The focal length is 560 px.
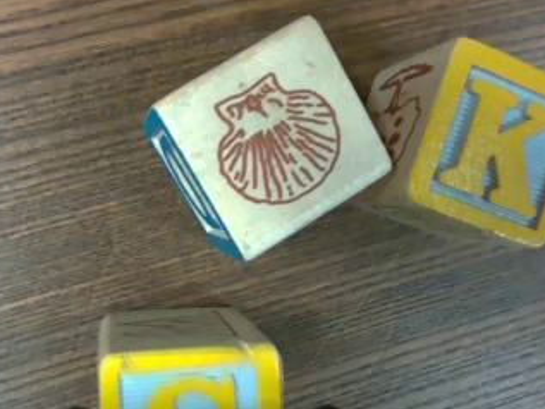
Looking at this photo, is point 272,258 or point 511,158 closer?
point 511,158

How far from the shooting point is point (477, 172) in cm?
10.1

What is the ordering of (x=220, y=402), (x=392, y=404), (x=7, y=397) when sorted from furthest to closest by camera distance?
(x=392, y=404) > (x=7, y=397) > (x=220, y=402)

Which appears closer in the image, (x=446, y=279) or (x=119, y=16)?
(x=119, y=16)

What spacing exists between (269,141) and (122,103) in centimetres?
3.9

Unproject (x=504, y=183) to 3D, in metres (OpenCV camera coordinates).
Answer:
(0.040, -0.004, 0.103)

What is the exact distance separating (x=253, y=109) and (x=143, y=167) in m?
0.035

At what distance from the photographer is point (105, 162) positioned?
113mm

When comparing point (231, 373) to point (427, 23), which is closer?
point (231, 373)

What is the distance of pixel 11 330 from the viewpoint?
108 mm

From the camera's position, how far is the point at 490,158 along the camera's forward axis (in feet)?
0.334

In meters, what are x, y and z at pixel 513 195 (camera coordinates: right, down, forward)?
(0.042, -0.001, 0.103)

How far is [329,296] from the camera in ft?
0.416

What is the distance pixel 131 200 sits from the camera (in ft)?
0.375

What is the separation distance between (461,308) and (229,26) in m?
0.083

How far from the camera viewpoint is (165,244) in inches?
4.58

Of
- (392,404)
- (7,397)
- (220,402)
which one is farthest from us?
(392,404)

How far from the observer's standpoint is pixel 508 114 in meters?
0.103

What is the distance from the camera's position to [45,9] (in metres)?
0.109

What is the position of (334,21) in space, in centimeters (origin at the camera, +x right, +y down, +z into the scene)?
(1.3, -4.0, 12.6)

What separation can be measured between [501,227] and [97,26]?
8.6 cm
